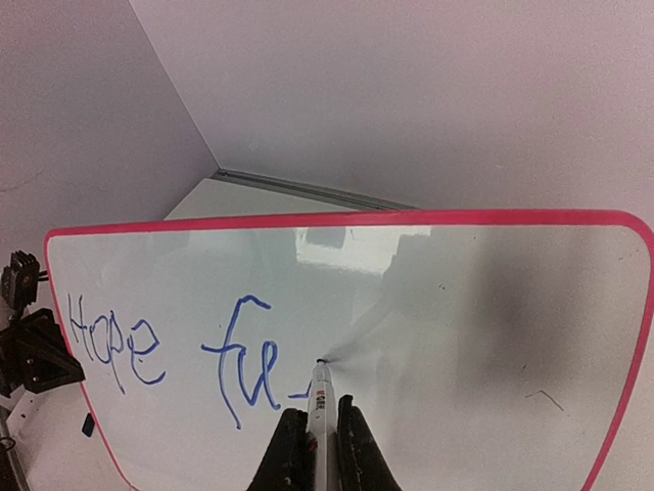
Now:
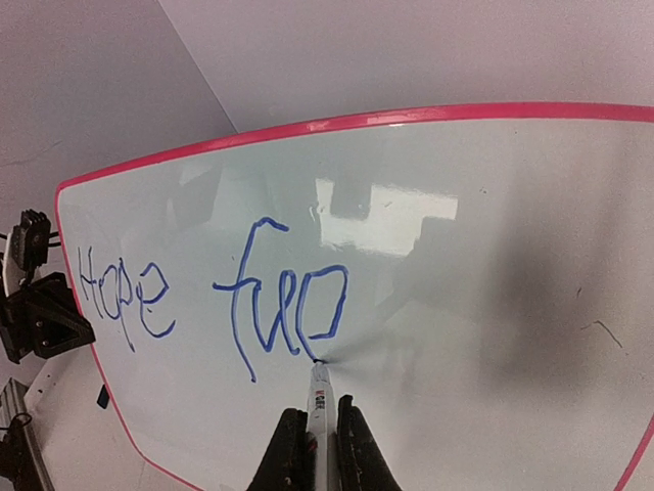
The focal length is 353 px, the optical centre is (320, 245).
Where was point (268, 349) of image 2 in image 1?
[252, 403]
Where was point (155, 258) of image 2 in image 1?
[146, 316]
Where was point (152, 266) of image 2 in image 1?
[143, 322]
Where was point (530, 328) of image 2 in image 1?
[481, 396]
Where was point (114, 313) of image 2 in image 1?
[105, 358]
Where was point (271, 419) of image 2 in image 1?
[254, 461]
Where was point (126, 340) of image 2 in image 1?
[116, 382]
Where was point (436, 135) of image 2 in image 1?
[404, 237]
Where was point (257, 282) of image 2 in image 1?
[242, 348]
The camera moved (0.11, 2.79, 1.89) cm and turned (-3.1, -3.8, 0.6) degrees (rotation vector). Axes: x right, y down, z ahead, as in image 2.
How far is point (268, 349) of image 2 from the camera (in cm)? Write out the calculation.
In image 1: (252, 403)
Lens distortion: too large to triangulate
Estimated depth ≈ 17.5 cm
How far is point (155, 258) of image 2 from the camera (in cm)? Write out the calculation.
In image 1: (146, 316)
Lens distortion: too large to triangulate
Estimated depth ≈ 19.6 cm
